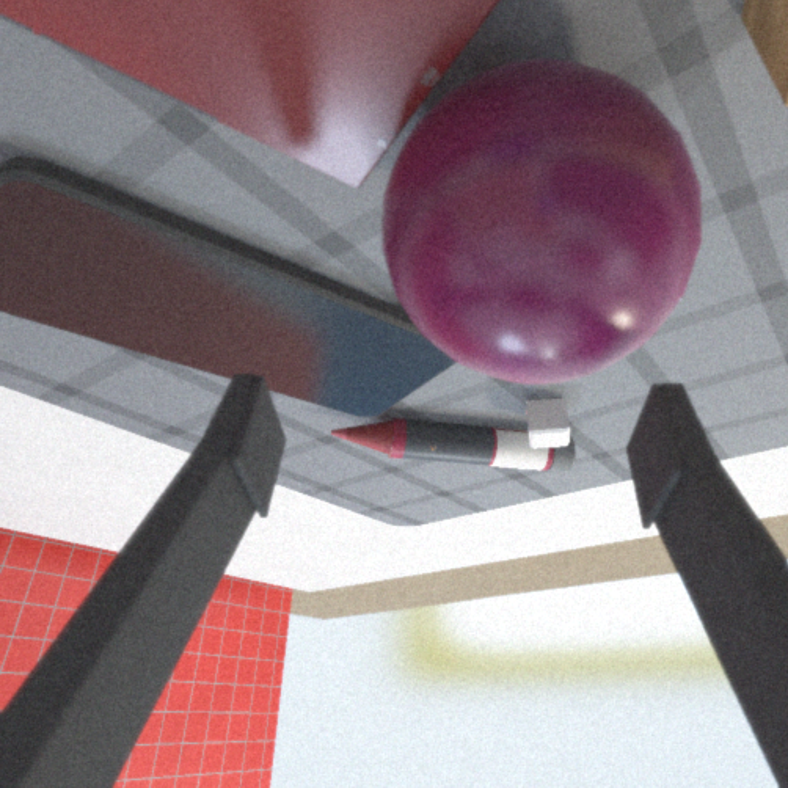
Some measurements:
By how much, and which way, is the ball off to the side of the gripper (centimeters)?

right: 1.3cm

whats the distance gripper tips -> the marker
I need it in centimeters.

15.9cm

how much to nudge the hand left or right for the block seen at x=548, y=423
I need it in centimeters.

right: 4.2cm

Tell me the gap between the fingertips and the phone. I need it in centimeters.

10.9cm

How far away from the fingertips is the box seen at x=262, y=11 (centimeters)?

8.0cm

